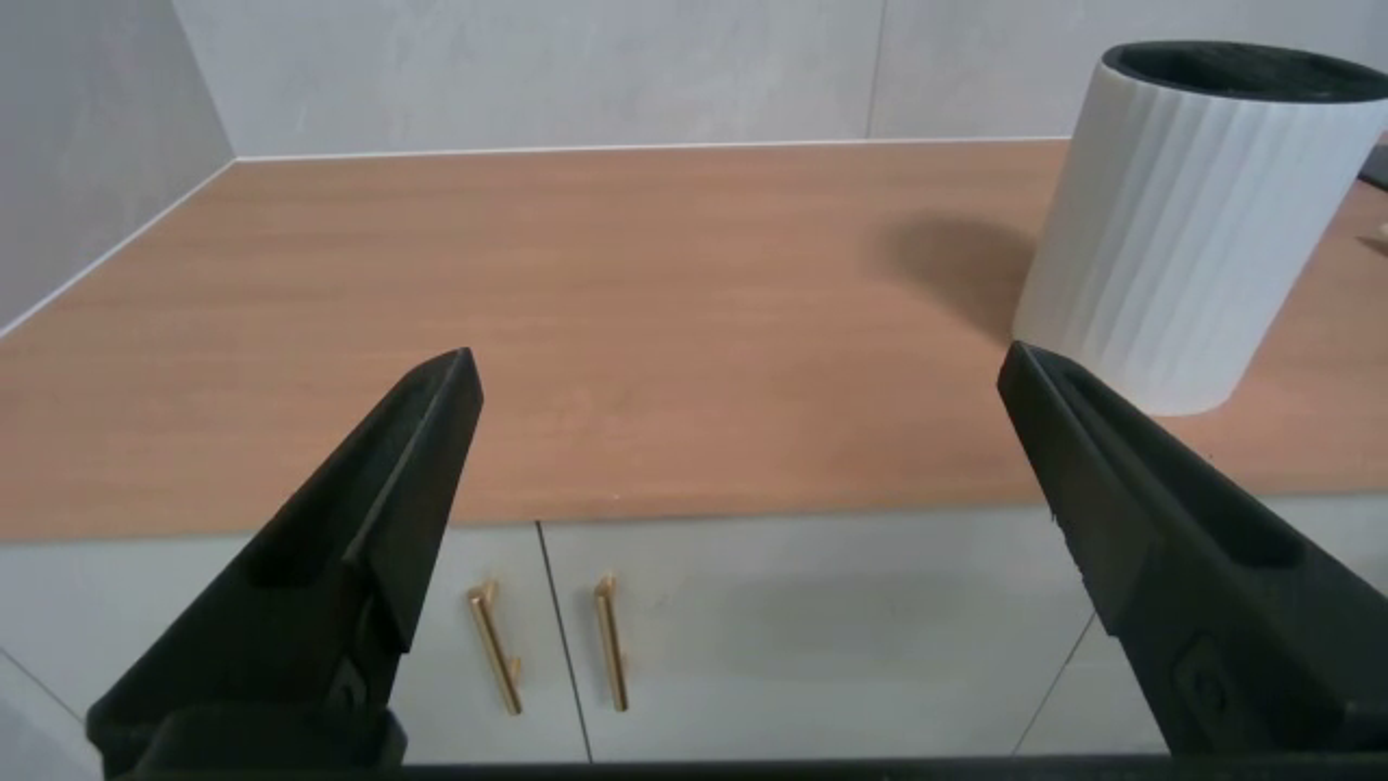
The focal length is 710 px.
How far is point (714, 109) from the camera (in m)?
0.851
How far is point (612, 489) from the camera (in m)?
0.402
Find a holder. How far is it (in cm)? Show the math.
Location: (1204, 218)
Endpoints: (1074, 135), (1305, 265)
Size in the image = √((1305 - 1074)² + (265 - 135)²) = 265 px
True size ≈ 14.6 cm
Distance = focal length × true size / size in the image = 710 × 14.6 / 265 = 39.1 cm
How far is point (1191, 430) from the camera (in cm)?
44.2
